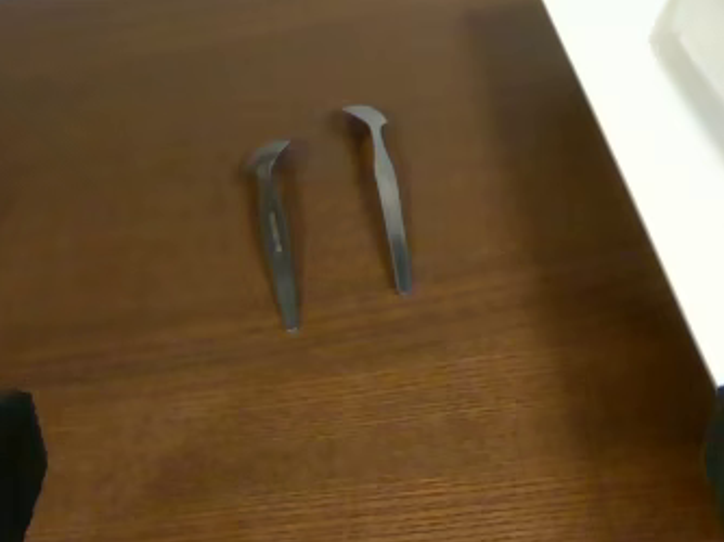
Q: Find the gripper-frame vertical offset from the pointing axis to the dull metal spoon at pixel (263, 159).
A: 0.085 m down
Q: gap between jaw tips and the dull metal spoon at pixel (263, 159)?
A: 0.289 m
